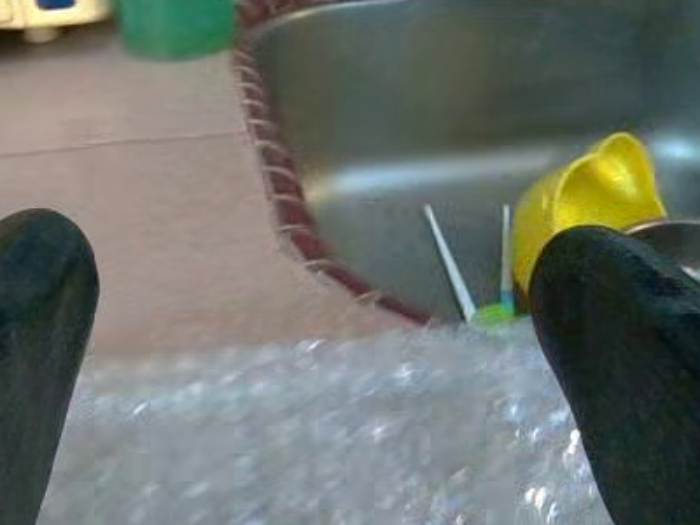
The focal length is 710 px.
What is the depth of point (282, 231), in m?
0.238
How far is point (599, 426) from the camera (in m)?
0.086
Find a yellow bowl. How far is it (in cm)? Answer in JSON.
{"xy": [606, 189], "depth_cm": 42.2}
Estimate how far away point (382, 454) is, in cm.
14.2
